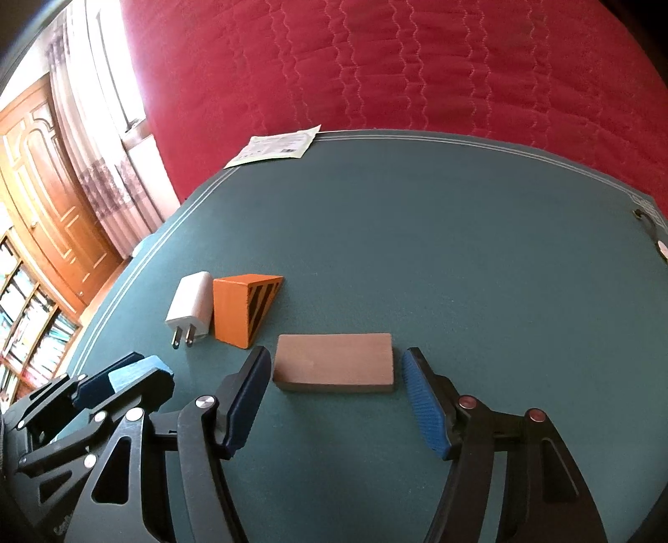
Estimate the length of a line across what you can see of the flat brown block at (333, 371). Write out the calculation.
True span ≈ 2.9 cm
Endpoints: (333, 334), (334, 392)
Span in the image = √((334 - 333)² + (392 - 334)²) = 58 px
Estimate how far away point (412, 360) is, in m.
0.10
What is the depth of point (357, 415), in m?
0.11
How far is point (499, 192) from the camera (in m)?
0.20
